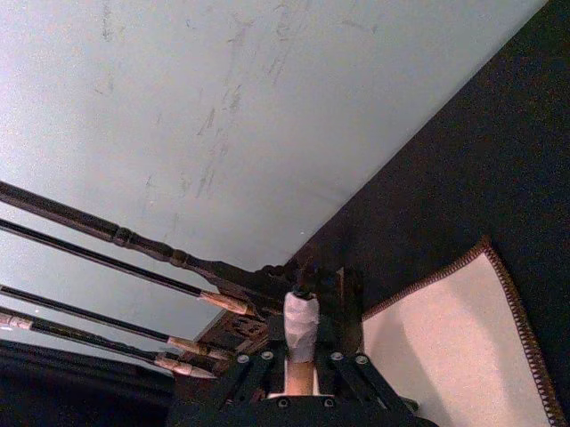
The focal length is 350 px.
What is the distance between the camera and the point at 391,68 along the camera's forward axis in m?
0.30

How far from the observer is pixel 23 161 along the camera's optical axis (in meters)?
0.42

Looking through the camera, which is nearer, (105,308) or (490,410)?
(490,410)

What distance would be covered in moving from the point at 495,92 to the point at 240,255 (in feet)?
1.28

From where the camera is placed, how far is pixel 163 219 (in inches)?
19.17

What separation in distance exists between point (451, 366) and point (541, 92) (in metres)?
0.18

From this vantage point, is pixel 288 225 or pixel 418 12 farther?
pixel 288 225

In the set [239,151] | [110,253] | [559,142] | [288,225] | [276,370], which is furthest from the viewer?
[110,253]

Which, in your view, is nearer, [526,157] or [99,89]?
[526,157]

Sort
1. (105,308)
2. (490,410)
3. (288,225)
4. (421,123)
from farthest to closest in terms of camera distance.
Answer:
(105,308) > (288,225) > (421,123) > (490,410)

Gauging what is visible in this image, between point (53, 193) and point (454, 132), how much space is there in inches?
18.90

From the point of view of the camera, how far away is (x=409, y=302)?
0.26m

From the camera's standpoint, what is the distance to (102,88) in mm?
337

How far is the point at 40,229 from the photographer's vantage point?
0.53 metres

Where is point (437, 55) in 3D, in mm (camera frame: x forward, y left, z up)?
(285, -127, 130)

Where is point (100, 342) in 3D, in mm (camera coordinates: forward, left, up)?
(391, 205, -144)

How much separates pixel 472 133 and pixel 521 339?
0.15 m

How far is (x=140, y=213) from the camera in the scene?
48.2cm

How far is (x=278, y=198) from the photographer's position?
1.424 feet

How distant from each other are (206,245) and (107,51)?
295mm

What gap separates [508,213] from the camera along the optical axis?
0.21 meters

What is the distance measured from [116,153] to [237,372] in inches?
13.48

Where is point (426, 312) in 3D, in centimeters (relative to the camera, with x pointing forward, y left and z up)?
(23.6, -9.7, -6.7)
